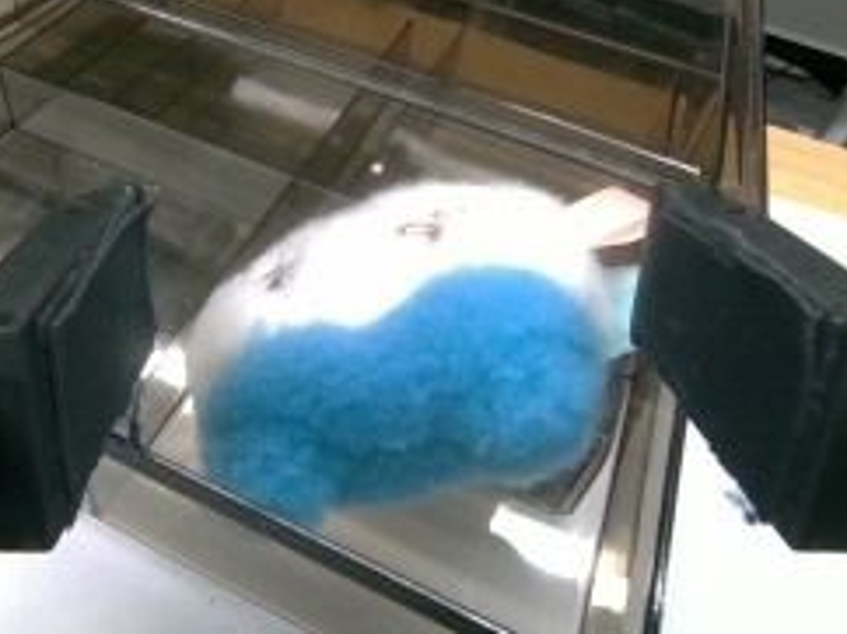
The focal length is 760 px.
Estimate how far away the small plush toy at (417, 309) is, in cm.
9.9
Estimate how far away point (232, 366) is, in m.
0.11
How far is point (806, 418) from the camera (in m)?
0.06
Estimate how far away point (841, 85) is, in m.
1.68
